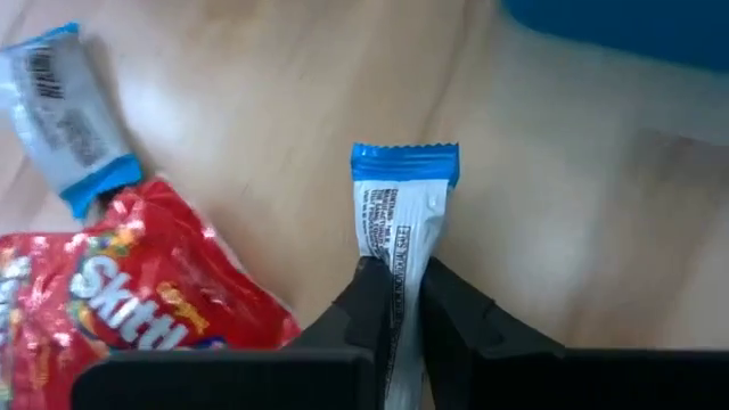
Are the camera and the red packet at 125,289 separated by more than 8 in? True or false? false
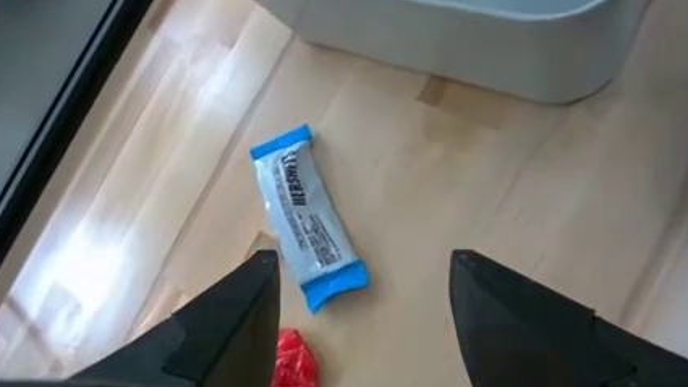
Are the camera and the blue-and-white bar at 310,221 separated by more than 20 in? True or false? false
